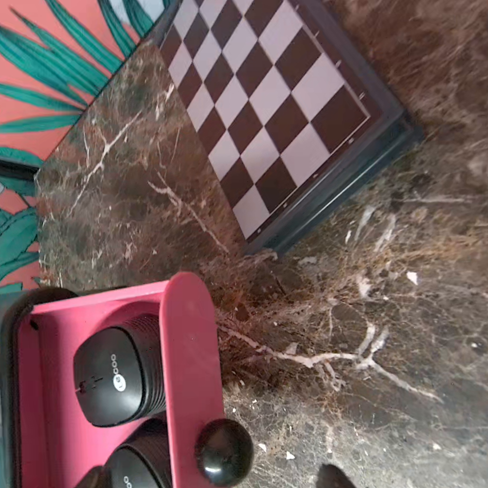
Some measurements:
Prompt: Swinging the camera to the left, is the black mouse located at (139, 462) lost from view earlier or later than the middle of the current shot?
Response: Later

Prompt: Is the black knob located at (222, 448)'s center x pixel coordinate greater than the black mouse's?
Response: Yes

